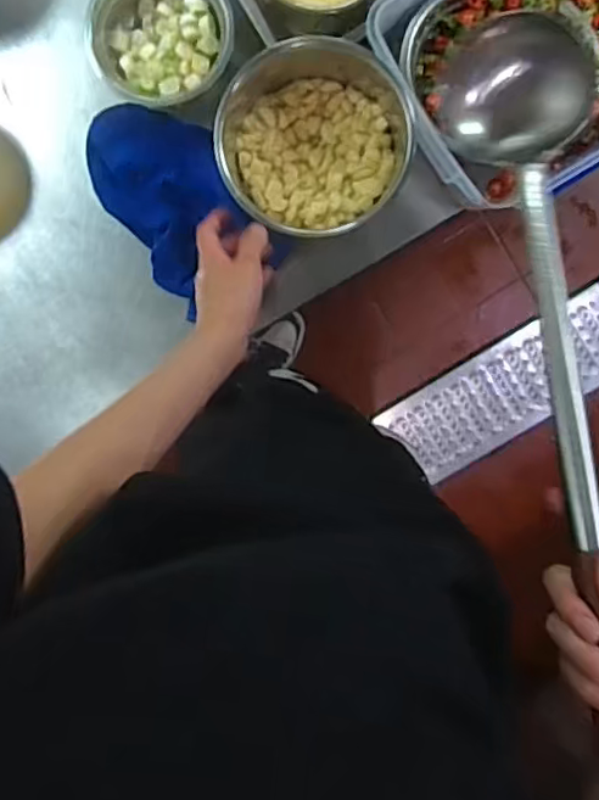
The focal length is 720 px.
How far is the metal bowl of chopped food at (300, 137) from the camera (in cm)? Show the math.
Edges: (312, 35), (312, 240)
Physical span ≈ 20.2 cm
Span in pixels = 240 - 35 = 205 px
Depth = focal length * physical span / span in pixels = 720 * 20.2 / 205 = 70.9 cm
